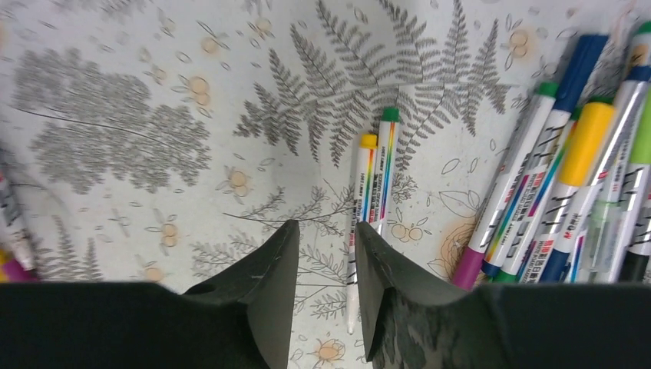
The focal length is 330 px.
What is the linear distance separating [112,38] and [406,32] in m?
0.171

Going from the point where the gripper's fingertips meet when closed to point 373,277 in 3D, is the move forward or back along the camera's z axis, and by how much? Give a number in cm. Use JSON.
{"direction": "back", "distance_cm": 6.0}

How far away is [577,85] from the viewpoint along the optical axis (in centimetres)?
16.9

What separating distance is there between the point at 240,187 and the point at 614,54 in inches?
8.71

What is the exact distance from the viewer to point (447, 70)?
183 mm

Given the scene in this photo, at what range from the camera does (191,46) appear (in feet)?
0.629

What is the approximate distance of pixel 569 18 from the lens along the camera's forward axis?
172 mm

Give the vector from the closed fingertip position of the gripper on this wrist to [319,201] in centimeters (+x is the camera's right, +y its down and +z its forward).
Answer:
(-0.5, -1.0, 5.6)

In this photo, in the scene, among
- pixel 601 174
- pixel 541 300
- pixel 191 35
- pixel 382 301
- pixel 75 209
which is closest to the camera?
pixel 541 300

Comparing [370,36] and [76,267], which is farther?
[76,267]

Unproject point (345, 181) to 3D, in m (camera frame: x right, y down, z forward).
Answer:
(0.010, -0.004, 0.202)

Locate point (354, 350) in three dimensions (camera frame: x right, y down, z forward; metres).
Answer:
(0.018, 0.112, 0.228)

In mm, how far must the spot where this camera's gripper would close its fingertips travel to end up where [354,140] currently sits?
68

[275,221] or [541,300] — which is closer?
[541,300]

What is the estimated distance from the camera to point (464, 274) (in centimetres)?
19.9

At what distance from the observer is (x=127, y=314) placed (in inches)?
1.29

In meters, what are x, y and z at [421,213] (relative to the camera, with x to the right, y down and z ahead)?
(0.056, 0.015, 0.202)

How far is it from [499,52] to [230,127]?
0.158 metres

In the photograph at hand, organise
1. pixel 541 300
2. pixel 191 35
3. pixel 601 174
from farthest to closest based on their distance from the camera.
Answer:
pixel 191 35 > pixel 601 174 > pixel 541 300

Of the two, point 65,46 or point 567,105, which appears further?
point 65,46

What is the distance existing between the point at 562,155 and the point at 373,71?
112 mm

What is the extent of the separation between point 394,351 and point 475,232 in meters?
0.151

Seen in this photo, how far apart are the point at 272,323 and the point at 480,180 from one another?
15.8cm

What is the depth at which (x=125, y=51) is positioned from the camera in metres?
0.196

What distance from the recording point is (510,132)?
18.7 cm

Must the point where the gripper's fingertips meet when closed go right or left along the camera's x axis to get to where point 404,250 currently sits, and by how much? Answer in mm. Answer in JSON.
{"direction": "right", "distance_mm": 49}

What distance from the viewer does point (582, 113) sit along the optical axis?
0.168 meters
